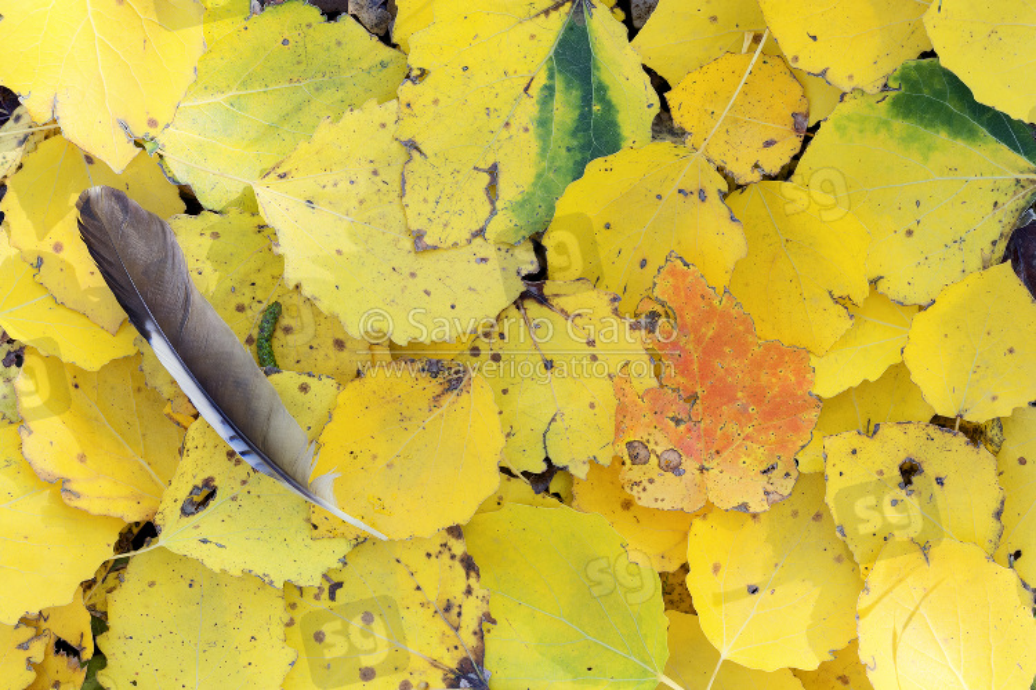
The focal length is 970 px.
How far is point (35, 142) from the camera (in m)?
0.32
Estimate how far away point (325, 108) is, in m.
0.31
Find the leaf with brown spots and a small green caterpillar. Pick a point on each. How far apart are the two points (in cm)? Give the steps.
Leaf with brown spots: at (714, 406), depth ≈ 30.1 cm
Small green caterpillar: at (268, 336), depth ≈ 31.4 cm
Offset in the image plane ≈ 14.3 cm
Depth offset = 31.4 − 30.1 = 1.3 cm
Straight-line distance = √(offset in the image plane² + depth offset²) = √(14.3² + 1.3²) = 14.4 cm
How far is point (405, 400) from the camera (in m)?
0.30
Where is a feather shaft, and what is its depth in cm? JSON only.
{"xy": [198, 344], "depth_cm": 28.3}
